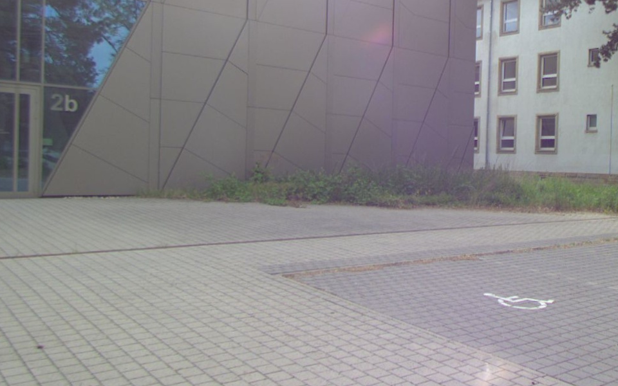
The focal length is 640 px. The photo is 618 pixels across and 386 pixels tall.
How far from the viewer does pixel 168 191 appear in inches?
680

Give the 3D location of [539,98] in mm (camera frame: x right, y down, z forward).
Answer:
(13202, -5184, 35138)

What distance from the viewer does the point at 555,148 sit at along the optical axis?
34.4 meters

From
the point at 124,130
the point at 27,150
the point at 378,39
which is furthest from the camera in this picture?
the point at 378,39

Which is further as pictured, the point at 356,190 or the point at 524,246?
the point at 356,190

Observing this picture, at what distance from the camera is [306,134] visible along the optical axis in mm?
19877

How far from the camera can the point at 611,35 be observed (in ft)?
97.0

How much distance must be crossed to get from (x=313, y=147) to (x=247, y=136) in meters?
2.26

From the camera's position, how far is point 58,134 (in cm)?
1613

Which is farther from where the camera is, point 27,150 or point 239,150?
point 239,150

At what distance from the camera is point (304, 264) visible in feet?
28.5

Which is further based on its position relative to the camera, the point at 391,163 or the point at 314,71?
the point at 391,163

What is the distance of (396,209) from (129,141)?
6998 millimetres

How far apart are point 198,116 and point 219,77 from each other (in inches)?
48.3

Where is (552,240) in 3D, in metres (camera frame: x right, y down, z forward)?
(4.51, 0.87, 11.42)

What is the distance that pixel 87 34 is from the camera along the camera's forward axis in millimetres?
38801

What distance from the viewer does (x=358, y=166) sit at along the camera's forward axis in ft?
67.9

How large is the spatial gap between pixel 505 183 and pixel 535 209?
2.15m

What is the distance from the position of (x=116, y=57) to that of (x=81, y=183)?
3119 millimetres

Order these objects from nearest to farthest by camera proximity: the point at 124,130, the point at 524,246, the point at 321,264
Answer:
the point at 321,264 → the point at 524,246 → the point at 124,130

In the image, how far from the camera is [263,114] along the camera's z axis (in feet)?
62.5

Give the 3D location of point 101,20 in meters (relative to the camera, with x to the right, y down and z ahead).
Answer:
(-11.91, -9.73, 39.02)

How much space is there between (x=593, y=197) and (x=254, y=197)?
10.2 metres
